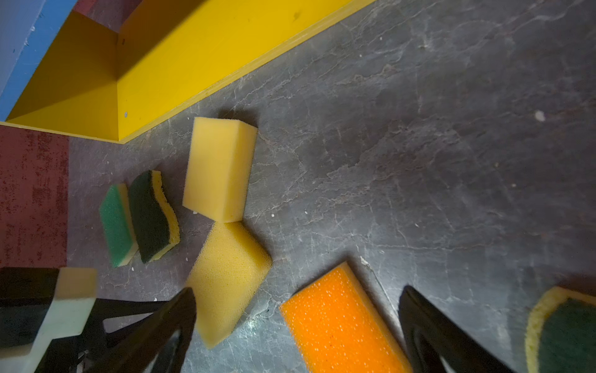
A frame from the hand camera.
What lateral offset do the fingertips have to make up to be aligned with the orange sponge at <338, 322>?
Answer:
right 3.3 cm
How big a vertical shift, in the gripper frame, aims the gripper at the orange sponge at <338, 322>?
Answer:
down 7.2 cm
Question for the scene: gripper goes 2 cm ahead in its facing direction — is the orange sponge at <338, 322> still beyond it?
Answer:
yep
